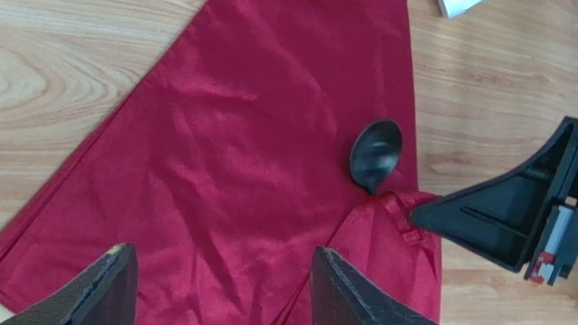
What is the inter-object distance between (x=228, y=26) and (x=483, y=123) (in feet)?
0.834

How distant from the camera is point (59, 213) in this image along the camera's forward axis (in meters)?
0.340

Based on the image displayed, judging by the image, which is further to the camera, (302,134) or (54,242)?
(302,134)

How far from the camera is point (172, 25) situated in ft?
1.269

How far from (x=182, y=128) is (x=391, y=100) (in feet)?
0.590

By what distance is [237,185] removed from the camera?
0.405 metres

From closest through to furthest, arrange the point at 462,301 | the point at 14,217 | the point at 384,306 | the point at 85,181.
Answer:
the point at 384,306, the point at 14,217, the point at 85,181, the point at 462,301

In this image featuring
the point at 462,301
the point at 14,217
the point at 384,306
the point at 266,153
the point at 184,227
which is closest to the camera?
the point at 384,306

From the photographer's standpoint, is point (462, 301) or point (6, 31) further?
point (462, 301)

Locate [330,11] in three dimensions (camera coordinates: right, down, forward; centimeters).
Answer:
(2.9, -11.4, 45.3)

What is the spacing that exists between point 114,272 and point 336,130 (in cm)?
34.4

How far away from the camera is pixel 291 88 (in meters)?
0.431

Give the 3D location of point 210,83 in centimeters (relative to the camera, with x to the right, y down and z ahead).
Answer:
(-5.4, -5.3, 39.8)

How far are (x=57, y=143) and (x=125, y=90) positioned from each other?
0.055 m

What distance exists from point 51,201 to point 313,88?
0.675ft

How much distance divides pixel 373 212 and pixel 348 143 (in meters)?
0.058

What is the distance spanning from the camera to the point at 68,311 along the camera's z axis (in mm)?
94

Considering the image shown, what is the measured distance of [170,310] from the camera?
374 mm

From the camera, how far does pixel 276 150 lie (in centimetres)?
42.3

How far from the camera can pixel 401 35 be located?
488 mm

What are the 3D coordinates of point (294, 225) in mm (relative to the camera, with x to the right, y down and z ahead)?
(3, 46, 427)

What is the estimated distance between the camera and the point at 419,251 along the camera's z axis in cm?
48.7

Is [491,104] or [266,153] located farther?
[491,104]
